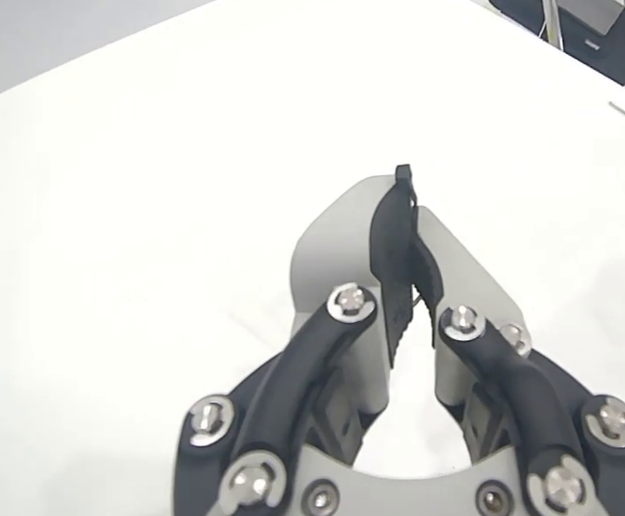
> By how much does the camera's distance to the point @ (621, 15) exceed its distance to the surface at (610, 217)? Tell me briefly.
About 53.6 cm further away.
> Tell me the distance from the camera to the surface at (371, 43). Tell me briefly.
Depth: 47.3 cm.
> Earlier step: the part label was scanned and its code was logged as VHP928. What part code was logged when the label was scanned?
The logged part code was VHP928.
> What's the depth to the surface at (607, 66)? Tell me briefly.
I'd say 85.1 cm.
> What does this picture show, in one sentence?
A two-fingered robotic gripper with black and grey parts is seen from above, over a plain white surface.
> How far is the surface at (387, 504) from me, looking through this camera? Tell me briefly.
Its depth is about 6.8 cm.
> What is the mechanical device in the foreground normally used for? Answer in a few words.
Grasping and holding objects
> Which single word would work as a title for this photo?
Gripper
